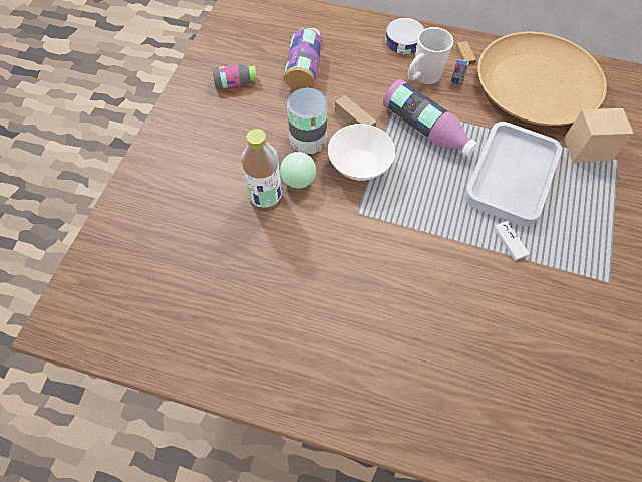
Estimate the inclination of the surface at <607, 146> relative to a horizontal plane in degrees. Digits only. 90
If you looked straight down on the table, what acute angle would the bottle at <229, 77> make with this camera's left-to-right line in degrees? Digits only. 11
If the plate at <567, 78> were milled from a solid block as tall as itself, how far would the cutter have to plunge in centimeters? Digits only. 3
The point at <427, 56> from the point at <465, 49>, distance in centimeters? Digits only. 16
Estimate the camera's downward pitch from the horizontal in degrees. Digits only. 62
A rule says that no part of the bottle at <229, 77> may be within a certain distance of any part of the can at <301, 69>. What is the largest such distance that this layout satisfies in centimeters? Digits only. 6
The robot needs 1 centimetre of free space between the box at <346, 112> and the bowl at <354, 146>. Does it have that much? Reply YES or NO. YES
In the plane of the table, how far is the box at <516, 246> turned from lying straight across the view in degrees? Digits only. 68
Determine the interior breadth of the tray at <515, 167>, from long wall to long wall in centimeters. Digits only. 12
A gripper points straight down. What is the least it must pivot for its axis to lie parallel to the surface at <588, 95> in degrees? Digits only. 59
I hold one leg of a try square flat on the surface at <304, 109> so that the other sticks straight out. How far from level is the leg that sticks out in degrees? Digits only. 89
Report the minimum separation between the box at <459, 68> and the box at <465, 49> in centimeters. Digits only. 5
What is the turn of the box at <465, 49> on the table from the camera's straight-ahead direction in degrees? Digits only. 12
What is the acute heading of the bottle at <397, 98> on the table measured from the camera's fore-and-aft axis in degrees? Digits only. 45
